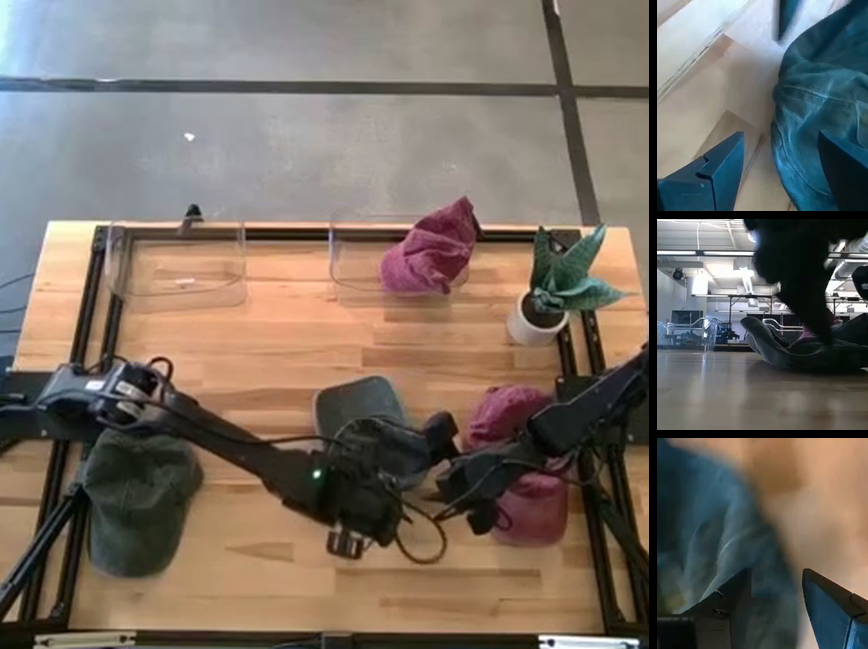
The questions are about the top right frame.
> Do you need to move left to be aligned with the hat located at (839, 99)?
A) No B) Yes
A
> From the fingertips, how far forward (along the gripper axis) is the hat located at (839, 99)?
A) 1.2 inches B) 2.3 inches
B
